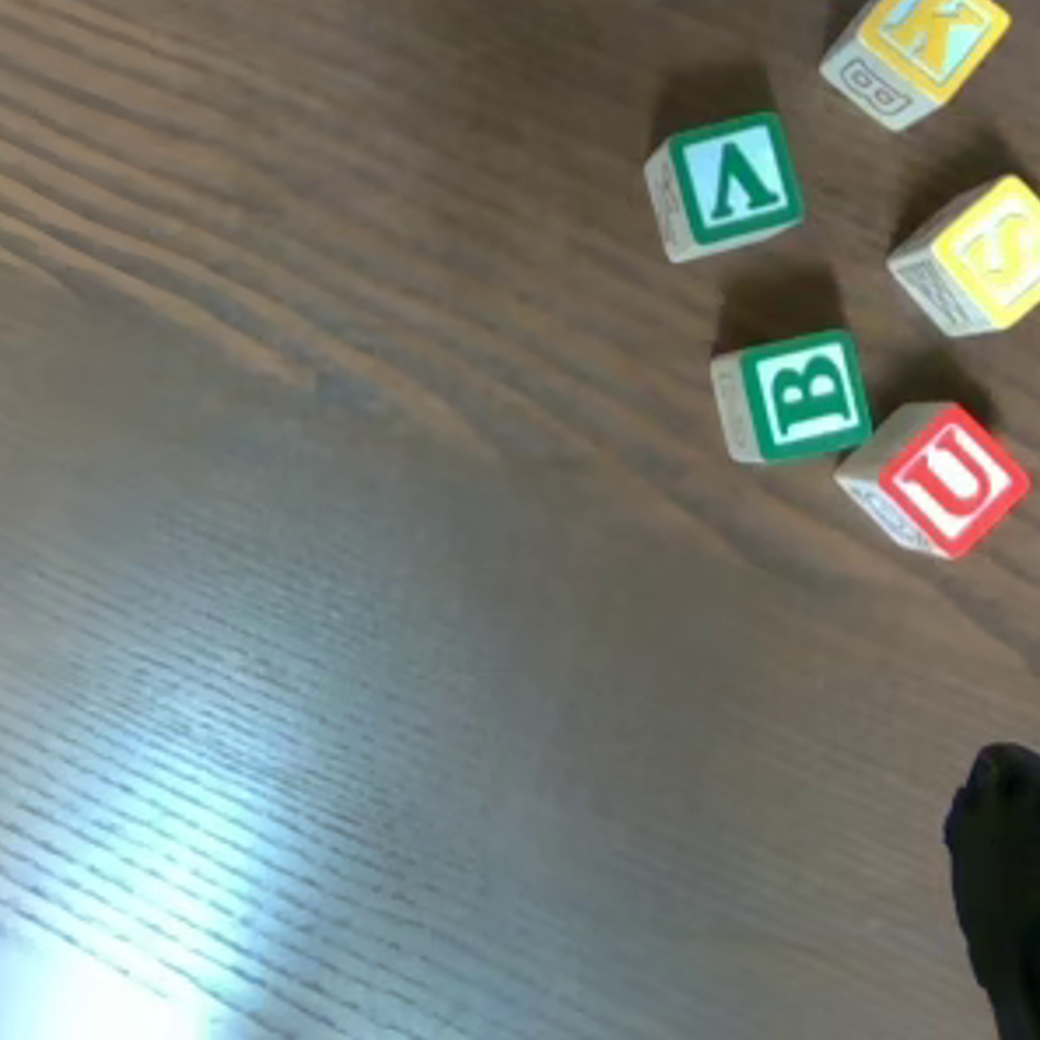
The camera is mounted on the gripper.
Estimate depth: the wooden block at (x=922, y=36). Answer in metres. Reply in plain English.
Looking through the camera, the wooden block at (x=922, y=36) is about 0.297m away.

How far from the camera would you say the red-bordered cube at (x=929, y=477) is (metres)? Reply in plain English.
The distance from the camera to the red-bordered cube at (x=929, y=477) is 0.295m.

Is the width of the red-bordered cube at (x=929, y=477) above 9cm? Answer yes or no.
No

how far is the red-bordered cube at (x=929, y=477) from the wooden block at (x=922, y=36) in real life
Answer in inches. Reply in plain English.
A straight line from the wooden block at (x=922, y=36) to the red-bordered cube at (x=929, y=477) would be 4.6in long.

